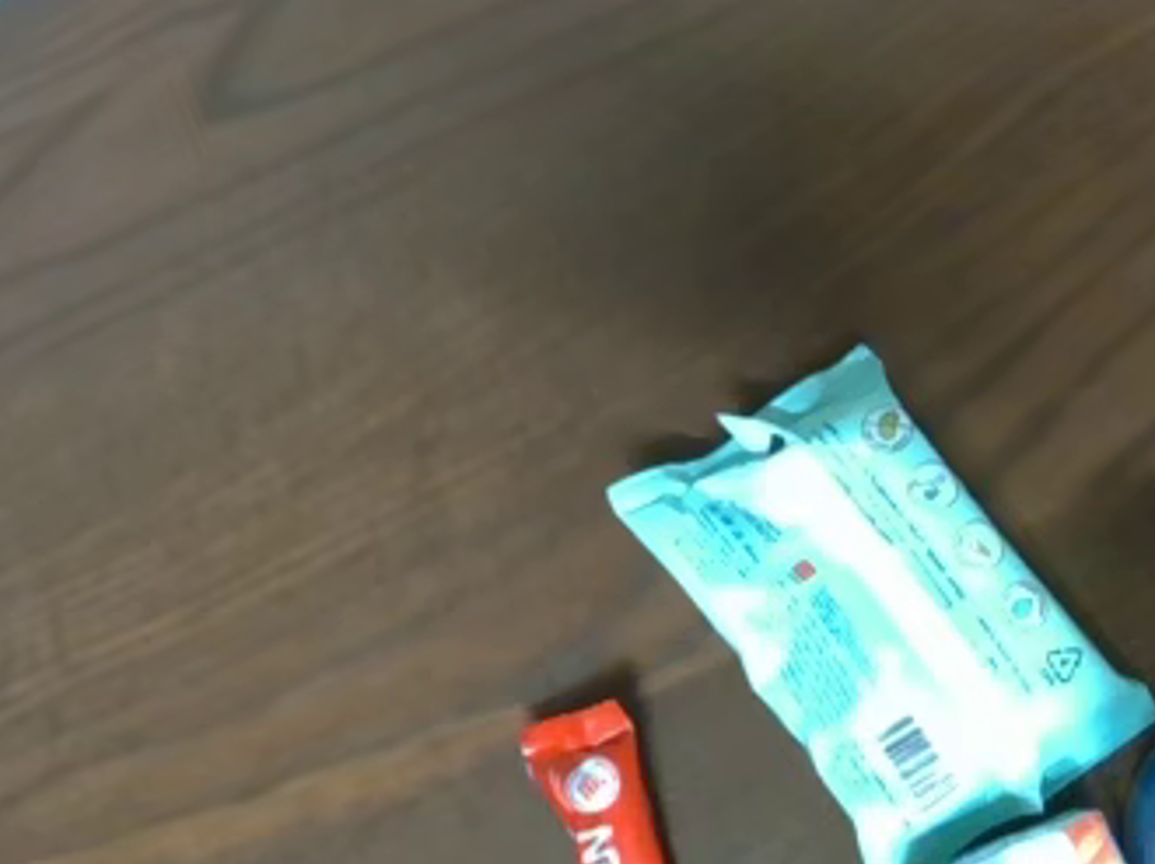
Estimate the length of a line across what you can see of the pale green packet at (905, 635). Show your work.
True span ≈ 12.5 cm
Edges: (757, 417), (1027, 813)
Span in the image = √((1027 - 757)² + (813 - 417)²) = 479 px
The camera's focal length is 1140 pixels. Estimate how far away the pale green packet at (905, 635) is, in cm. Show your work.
Depth = focal length × true span / span in the image = 1140 × 12.5 / 479 = 29.7 cm
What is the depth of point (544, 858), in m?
0.329
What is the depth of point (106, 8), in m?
0.427
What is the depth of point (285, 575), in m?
0.365
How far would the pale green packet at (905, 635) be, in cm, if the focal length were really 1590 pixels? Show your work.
Depth = focal length × true span / span in the image = 1590 × 12.5 / 479 = 41.5 cm
